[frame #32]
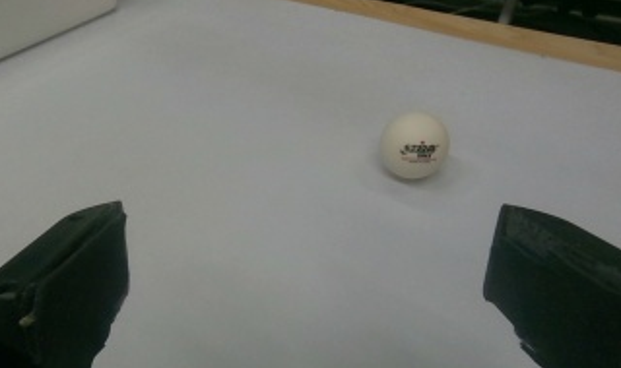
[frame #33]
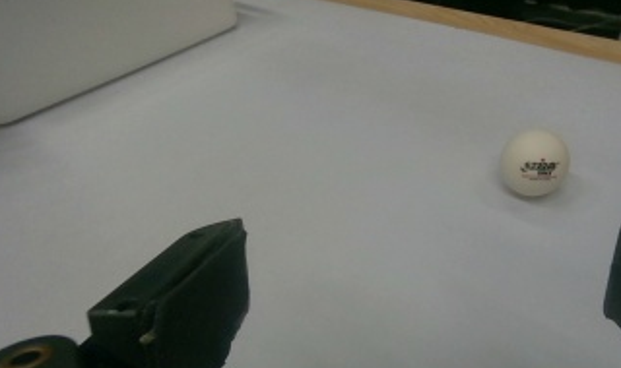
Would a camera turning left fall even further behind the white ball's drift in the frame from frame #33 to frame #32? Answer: no
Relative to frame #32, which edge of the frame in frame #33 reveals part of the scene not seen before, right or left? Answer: left
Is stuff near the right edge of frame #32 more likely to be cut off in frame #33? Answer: yes
